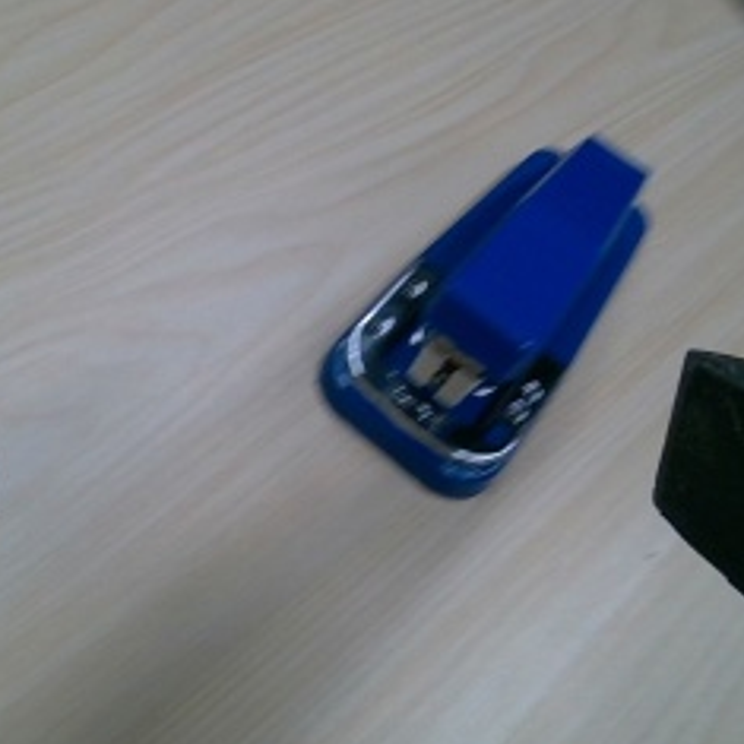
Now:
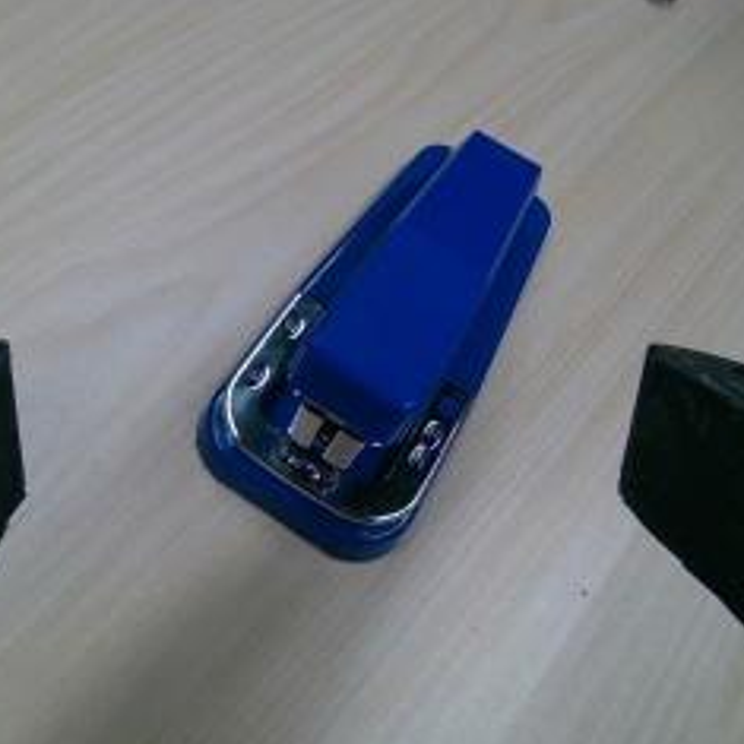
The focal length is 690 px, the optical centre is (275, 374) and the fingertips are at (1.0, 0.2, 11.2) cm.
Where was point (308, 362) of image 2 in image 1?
[442, 303]
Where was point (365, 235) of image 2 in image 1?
[477, 222]
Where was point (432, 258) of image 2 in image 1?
[552, 230]
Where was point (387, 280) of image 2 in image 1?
[515, 243]
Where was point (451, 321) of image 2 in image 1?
[567, 282]
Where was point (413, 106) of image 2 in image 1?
[527, 113]
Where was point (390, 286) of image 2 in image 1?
[517, 249]
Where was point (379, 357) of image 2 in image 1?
[506, 302]
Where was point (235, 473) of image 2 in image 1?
[352, 407]
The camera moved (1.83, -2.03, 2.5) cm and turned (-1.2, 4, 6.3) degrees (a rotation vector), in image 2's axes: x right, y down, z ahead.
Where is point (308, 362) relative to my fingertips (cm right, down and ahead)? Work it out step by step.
Match in image 1: (442, 303)
Lens distortion: small
With the camera's turn undone = (442, 303) rotated by (1.2, -4, -6.3) degrees = (383, 274)
Parallax in y = 274 - 362 = -88 px
Pixels from centre = 274 - 374 = -100 px
Depth = (focal length * move down - pixels from centre * move ahead) / parallax = (690 * (-2.03) - (-100) * 2.5) / (-88) = (-1400.7 - (-250)) / (-88) = -1150.7 / (-88) = 13.1 cm
Right of the camera = (x - centre x) * depth / focal length = (308 - 275) * 13.1 / 690 = 0.6 cm
Down from the camera = (y - centre y) * depth / focal length = (362 - 374) * 13.1 / 690 = -0.2 cm
Offset = (right, down, depth) - fingertips = (0.6, -0.2, 13.1) - (1.0, 0.2, 11.2) = (-0.4, -0.4, 1.9) cm
Between the fingers? no
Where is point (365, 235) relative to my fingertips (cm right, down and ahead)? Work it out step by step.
Match in image 1: (477, 222)
Lens distortion: small
With the camera's turn undone = (477, 222) rotated by (1.2, -4, -6.3) degrees = (408, 191)
Parallax in y = 191 - 235 = -44 px
Pixels from centre = 191 - 374 = -183 px
Depth = (focal length * move down - pixels from centre * move ahead) / parallax = (690 * (-2.03) - (-183) * 2.5) / (-44) = (-1400.7 - (-457.5)) / (-44) = -943.2 / (-44) = 21.4 cm
Right of the camera = (x - centre x) * depth / focal length = (365 - 275) * 21.4 / 690 = 2.8 cm
Down from the camera = (y - centre y) * depth / focal length = (235 - 374) * 21.4 / 690 = -4.3 cm
Offset = (right, down, depth) - fingertips = (2.8, -4.3, 21.4) - (1.0, 0.2, 11.2) = (1.8, -4.5, 10.2) cm
Between the fingers? no
